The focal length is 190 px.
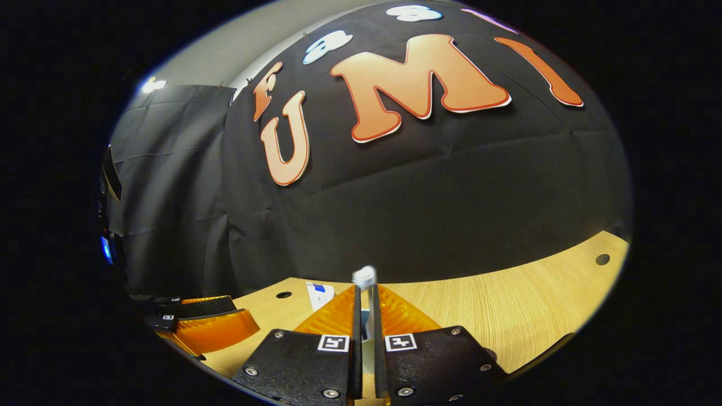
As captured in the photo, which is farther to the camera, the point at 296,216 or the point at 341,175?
the point at 296,216

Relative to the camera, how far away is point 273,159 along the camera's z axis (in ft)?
1.883

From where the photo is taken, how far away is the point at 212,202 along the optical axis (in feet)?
2.188

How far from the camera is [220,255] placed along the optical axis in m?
0.651

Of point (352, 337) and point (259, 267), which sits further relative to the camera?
point (259, 267)

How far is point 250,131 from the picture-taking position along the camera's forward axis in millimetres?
633

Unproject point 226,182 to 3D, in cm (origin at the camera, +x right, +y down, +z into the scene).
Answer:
(-67.2, -13.9, 69.9)

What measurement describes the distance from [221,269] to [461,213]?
39.55 inches

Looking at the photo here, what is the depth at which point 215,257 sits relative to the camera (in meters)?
0.632

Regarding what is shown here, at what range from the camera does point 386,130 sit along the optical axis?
34.5 centimetres

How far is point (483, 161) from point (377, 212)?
25.7cm

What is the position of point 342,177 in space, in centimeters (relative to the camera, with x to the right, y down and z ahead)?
(-5.0, -8.3, 43.4)

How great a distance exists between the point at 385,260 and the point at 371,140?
0.318m

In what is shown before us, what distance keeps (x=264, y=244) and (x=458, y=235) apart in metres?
0.692

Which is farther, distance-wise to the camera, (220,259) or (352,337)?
(220,259)

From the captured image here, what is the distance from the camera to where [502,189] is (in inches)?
10.20

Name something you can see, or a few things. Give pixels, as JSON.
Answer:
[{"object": "toothpaste tube", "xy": [319, 294]}, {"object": "toothbrush", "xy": [365, 276]}]

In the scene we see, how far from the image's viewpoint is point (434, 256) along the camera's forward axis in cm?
35.8
